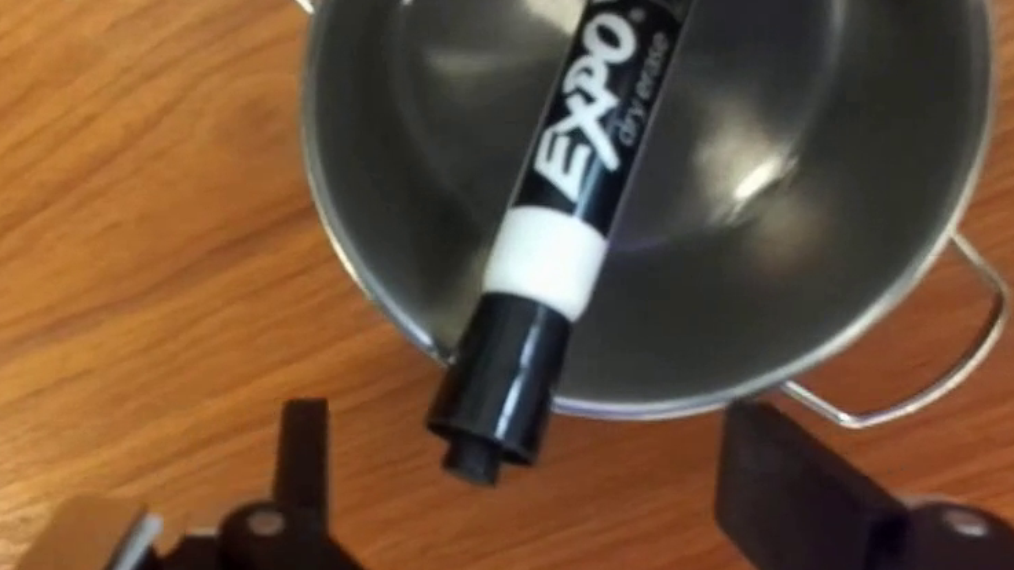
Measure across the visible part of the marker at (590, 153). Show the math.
Real size ≈ 1.6 cm
Edge pixels: (536, 134), (633, 169)
Size in the image = sqrt((633 - 536)^2 + (169 - 134)^2) = 103 px
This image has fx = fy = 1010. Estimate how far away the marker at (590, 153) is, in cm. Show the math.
Distance from the camera = focal length * real size / size in the image = 1010 * 1.6 / 103 = 15.7 cm
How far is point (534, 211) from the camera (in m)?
0.158
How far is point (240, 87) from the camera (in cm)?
22.9
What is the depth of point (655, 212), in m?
0.217
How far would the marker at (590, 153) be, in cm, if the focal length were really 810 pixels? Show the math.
Distance from the camera = focal length * real size / size in the image = 810 * 1.6 / 103 = 12.6 cm
